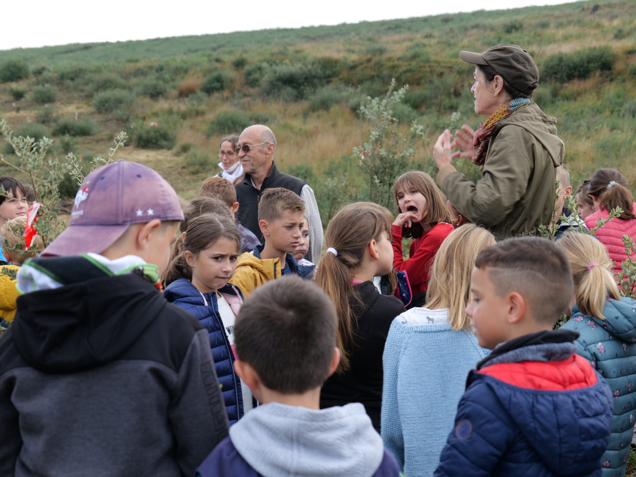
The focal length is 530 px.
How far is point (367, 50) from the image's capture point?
97.5 feet

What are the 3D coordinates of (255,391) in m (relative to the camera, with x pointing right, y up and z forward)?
(-0.19, -0.48, 1.64)

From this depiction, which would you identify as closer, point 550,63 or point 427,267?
point 427,267

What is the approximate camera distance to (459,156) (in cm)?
346

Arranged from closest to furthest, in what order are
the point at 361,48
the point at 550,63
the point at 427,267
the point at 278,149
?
the point at 427,267
the point at 278,149
the point at 550,63
the point at 361,48

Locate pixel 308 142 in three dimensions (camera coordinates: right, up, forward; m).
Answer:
(-0.32, 3.12, 17.14)

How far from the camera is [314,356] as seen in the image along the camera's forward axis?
1578 millimetres

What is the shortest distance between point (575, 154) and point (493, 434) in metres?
12.3

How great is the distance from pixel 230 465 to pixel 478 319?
1.05 meters

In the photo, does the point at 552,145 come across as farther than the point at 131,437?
Yes

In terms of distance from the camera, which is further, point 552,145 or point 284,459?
point 552,145

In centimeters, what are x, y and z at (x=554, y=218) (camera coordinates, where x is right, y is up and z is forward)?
(169, 14, 377)

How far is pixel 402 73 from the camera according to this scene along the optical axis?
23.5 meters

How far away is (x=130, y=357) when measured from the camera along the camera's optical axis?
152 cm

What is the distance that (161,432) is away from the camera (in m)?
1.59

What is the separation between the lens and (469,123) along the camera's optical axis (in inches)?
646

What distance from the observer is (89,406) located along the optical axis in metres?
1.52

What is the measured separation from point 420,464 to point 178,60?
34.7 meters

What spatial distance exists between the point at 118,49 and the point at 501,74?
175 feet

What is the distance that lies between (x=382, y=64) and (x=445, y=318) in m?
24.6

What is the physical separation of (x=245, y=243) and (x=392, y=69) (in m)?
21.6

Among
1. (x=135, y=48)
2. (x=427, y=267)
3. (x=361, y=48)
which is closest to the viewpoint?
(x=427, y=267)

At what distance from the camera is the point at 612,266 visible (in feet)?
10.4
